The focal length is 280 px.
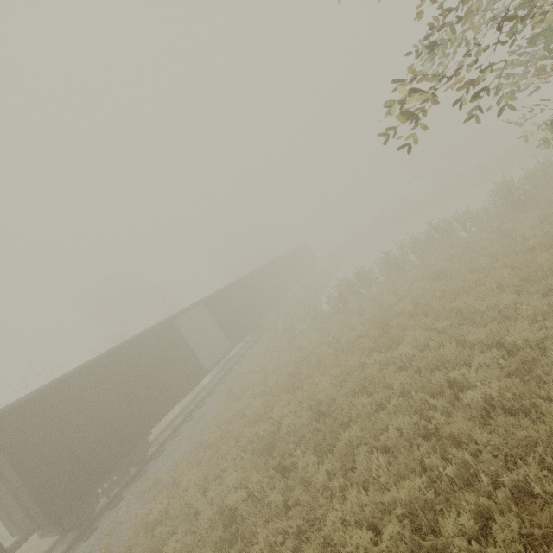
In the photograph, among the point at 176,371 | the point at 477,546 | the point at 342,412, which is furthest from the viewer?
the point at 176,371

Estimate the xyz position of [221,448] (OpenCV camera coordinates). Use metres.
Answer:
(-1.93, 6.05, 9.75)

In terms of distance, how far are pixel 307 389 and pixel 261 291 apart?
48.4 feet

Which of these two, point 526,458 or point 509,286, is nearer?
point 526,458

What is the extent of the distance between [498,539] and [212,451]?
9.43m

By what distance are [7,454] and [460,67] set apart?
13.9 m

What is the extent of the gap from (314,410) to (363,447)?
2581mm

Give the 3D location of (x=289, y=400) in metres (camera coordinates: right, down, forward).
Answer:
(0.46, 4.57, 10.20)

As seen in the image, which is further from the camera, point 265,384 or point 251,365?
point 251,365

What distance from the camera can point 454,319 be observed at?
8195 millimetres

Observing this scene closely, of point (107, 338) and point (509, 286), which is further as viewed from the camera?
point (107, 338)

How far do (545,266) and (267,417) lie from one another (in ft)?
32.0

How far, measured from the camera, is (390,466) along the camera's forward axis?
515 cm

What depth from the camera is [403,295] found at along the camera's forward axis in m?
12.7

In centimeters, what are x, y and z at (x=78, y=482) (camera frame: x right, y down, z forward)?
(-641, 666, 894)

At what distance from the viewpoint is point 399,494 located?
15.2 ft

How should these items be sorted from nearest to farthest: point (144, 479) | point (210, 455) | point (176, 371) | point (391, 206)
point (210, 455) < point (144, 479) < point (176, 371) < point (391, 206)

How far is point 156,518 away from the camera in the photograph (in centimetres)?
808

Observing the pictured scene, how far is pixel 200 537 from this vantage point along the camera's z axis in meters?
6.67

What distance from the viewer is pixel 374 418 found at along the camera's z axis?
20.3 ft

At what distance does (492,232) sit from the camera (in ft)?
43.9

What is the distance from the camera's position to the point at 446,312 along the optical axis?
8.45 metres
